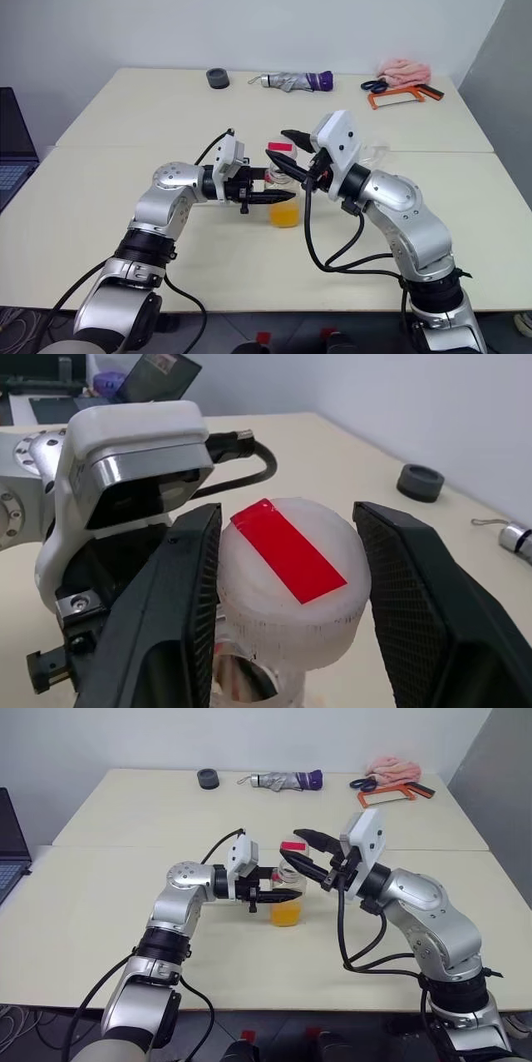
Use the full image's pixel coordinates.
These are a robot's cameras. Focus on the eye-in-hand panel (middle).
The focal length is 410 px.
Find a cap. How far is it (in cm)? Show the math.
Position in the image: (293, 582)
Endpoints: (286, 667), (300, 499)
Span in the image = sqrt((300 - 286)**2 + (667 - 499)**2) = 169 px
Actual span ~ 3.8 cm
Depth = focal length * actual span / span in the image = 410 * 3.8 / 169 = 9.2 cm
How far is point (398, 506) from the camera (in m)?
0.599
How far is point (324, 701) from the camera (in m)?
0.296
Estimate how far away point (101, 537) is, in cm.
17.7
